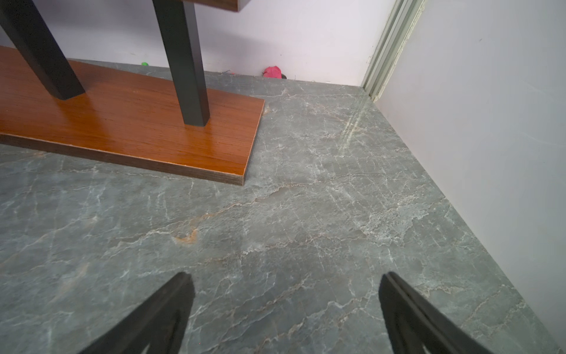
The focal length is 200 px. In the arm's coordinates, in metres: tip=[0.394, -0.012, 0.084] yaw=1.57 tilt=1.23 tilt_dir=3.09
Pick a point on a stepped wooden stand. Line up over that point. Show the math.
Stepped wooden stand: pixel (138, 132)
Going straight down, the gripper lands at: (268, 318)
Error right in the picture ≈ -0.158 m
Error up in the picture ≈ 0.154 m
Picture right, in the arm's axes = (cos(yaw), sin(yaw)) = (cos(1.57), sin(1.57)) = (0.001, 1.000)
Picture up, in the arm's axes = (-sin(yaw), cos(yaw)) = (-1.000, 0.001)
Move = error right · picture right + error up · picture up = -0.158 · (0.001, 1.000) + 0.154 · (-1.000, 0.001) = (-0.154, -0.158) m
New position = tip + move = (0.394, -0.012) + (-0.154, -0.158) = (0.240, -0.170) m
Distance to move = √((-0.154)² + (-0.158)²) = 0.221 m
Lined up before moving (within 0.02 m)? 0.221 ≥ 0.02, so no
